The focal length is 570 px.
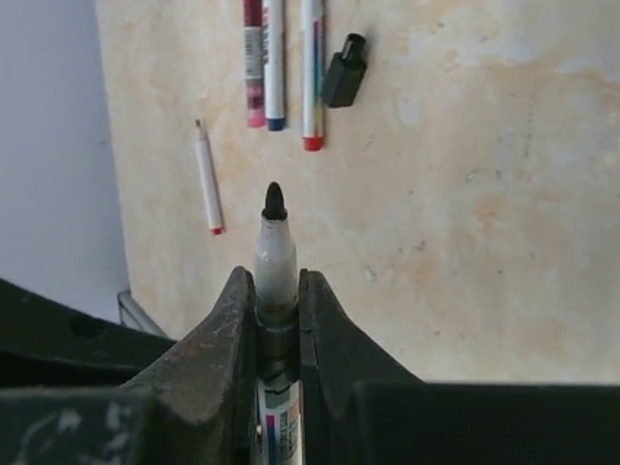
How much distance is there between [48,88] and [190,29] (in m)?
0.374

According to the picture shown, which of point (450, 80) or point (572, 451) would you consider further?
point (450, 80)

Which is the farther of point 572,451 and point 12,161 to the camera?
point 12,161

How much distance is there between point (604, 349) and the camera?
7.08 inches

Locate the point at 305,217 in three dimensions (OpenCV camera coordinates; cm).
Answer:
(-0.3, -0.9, 32.3)

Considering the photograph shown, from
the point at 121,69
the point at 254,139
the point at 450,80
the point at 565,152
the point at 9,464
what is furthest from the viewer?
the point at 121,69

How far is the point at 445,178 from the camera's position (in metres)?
0.224

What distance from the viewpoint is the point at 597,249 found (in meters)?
0.175

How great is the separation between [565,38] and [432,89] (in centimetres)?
5.9

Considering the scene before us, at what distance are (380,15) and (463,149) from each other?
0.234ft

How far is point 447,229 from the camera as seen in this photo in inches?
9.01

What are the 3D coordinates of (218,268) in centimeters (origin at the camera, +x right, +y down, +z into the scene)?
(-7.3, 2.9, 45.6)

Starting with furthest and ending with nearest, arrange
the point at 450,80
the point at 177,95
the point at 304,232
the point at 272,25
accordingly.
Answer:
1. the point at 177,95
2. the point at 304,232
3. the point at 272,25
4. the point at 450,80

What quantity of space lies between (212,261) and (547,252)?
1.044ft

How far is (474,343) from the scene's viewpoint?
0.229 metres

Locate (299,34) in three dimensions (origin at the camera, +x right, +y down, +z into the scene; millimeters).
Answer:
(-5, -104, 294)

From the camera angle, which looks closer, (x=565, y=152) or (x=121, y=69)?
(x=565, y=152)

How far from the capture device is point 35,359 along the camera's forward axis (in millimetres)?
141

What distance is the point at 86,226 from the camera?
763 mm

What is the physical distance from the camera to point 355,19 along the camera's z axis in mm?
253

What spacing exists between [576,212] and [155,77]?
1.370 feet

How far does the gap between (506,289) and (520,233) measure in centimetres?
2.3

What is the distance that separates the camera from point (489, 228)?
0.210 m
